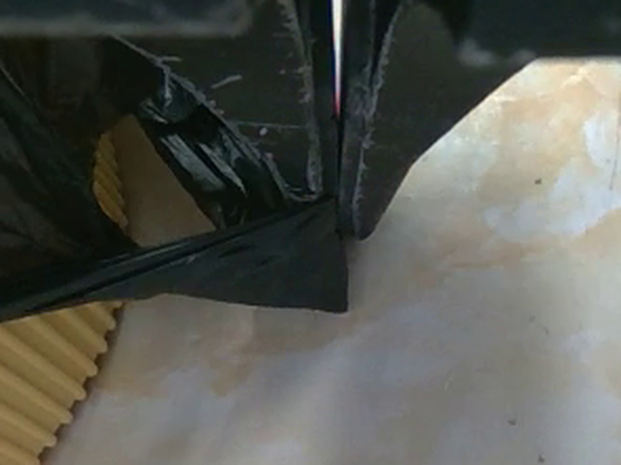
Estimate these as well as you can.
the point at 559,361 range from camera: 12.4 cm
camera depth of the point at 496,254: 13.8 cm
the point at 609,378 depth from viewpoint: 12.0 cm
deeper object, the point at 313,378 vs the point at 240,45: The point at 313,378
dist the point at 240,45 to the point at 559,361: 6.9 cm
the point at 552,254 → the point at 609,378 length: 2.2 cm
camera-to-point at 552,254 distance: 13.4 cm
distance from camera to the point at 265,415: 13.9 cm
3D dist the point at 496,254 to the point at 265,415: 4.3 cm
